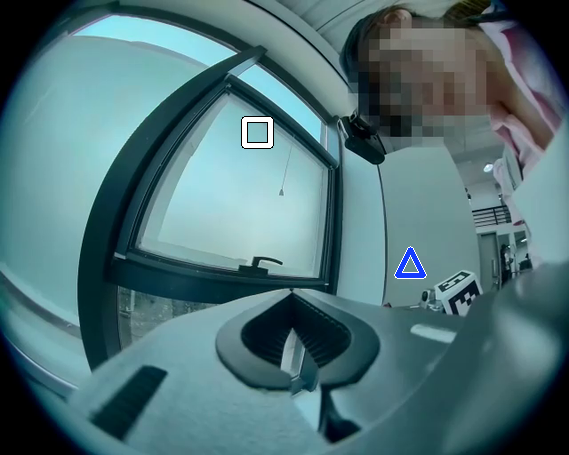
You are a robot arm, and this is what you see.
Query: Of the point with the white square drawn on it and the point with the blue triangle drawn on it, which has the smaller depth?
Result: the point with the blue triangle drawn on it
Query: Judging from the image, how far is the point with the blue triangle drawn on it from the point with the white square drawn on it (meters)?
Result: 0.951 m
